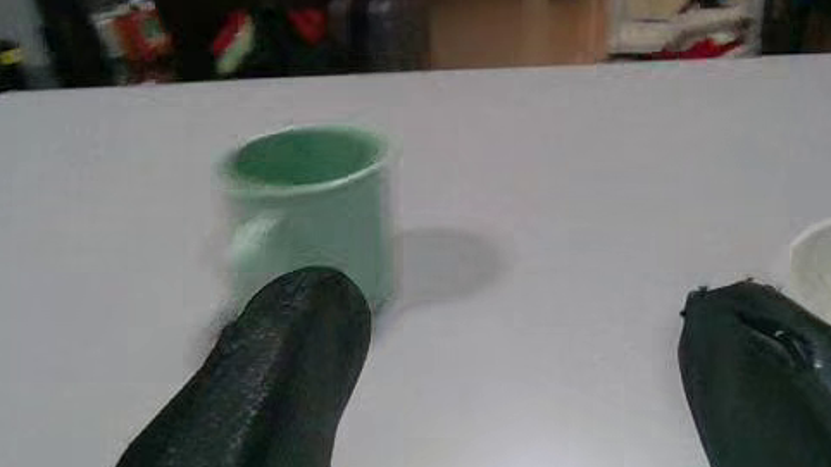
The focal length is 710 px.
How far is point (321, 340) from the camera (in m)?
0.084
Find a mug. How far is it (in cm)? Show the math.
Location: (307, 200)
Endpoints: (231, 224), (386, 216)
Span in the image = sqrt((386 - 231)^2 + (224 - 216)^2) = 155 px
Actual span ≈ 7.4 cm
Depth = focal length * actual span / span in the image = 710 * 7.4 / 155 = 33.9 cm
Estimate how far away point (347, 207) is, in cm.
33.4
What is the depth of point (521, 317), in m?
0.365
